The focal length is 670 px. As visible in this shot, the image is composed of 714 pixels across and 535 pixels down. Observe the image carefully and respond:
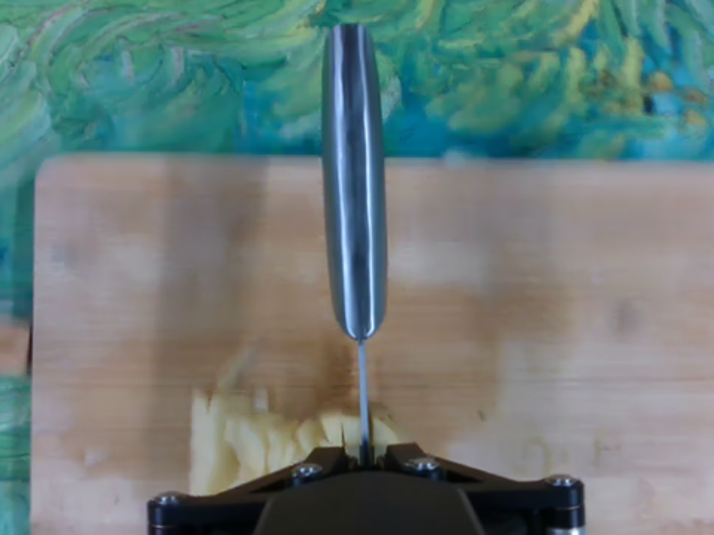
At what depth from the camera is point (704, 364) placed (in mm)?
307

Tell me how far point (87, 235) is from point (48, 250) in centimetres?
1.8

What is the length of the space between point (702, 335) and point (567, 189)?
0.09 m

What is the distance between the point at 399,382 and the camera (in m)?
0.30

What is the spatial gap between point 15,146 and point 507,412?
0.849 feet

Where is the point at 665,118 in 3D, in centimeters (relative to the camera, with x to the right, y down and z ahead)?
(15.0, -7.2, 32.5)

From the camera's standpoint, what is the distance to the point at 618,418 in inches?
12.00

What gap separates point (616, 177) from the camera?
311 mm

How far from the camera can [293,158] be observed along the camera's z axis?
1.018 ft

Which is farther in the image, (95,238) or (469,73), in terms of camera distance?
(469,73)

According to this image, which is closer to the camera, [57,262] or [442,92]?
[57,262]

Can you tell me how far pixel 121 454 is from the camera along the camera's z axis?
29.9 cm

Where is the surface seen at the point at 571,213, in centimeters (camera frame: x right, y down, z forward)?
(9.9, -2.5, 30.9)

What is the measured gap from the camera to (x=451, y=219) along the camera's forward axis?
1.010 ft

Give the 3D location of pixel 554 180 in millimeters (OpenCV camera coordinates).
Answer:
(91, -40, 310)

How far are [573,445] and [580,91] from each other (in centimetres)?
16.8

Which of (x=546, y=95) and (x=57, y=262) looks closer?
(x=57, y=262)

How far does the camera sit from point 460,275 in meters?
0.31

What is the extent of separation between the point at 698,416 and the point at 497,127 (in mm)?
164

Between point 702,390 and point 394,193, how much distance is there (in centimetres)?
16.8

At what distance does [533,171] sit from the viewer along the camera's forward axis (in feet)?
1.02
